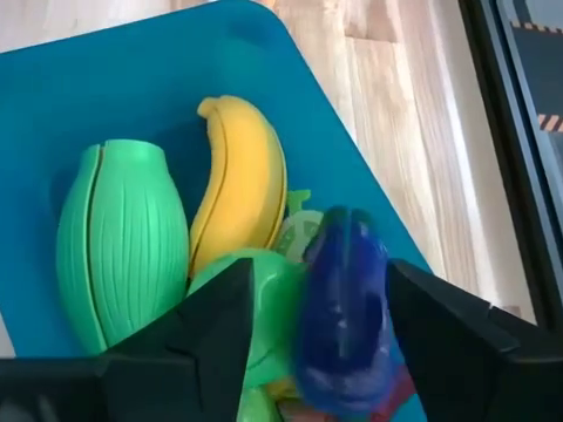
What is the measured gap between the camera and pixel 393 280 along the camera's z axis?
0.326 ft

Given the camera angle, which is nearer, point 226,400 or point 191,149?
point 226,400

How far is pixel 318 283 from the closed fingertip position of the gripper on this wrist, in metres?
0.008

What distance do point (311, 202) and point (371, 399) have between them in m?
0.091

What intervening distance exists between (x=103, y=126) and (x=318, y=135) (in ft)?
0.335

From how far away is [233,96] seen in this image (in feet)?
0.658

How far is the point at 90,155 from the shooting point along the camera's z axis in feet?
0.490

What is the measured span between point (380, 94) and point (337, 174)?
111 mm

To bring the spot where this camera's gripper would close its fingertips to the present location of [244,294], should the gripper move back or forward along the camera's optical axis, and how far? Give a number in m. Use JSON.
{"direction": "back", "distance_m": 0.020}

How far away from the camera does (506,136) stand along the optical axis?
0.241 metres

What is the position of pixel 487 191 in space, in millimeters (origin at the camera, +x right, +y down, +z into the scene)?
(129, -12, 234)

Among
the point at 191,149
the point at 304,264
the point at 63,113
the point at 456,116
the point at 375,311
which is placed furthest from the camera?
the point at 456,116

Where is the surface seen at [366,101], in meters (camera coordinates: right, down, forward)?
(0.053, -0.069, 0.238)

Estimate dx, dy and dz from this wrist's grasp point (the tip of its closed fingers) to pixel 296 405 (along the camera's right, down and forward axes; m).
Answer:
(-0.009, 0.046, 0.017)

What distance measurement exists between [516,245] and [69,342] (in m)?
0.236

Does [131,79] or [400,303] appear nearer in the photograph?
[400,303]

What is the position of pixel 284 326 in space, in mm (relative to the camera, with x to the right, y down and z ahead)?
(1, 37, 122)

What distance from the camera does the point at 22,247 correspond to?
0.141m

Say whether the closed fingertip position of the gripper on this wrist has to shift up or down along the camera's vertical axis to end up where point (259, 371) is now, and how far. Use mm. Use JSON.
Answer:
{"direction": "down", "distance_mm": 31}

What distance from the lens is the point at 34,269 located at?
14.3cm

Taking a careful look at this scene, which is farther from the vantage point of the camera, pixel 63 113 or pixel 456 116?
pixel 456 116

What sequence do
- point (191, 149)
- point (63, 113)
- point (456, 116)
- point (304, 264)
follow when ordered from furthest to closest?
point (456, 116)
point (191, 149)
point (63, 113)
point (304, 264)

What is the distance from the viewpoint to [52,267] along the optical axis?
0.512 ft

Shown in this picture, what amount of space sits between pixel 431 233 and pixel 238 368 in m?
0.163

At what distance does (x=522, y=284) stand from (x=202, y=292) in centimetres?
21.0

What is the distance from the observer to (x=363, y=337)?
0.108m

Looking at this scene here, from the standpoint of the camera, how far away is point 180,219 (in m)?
0.150
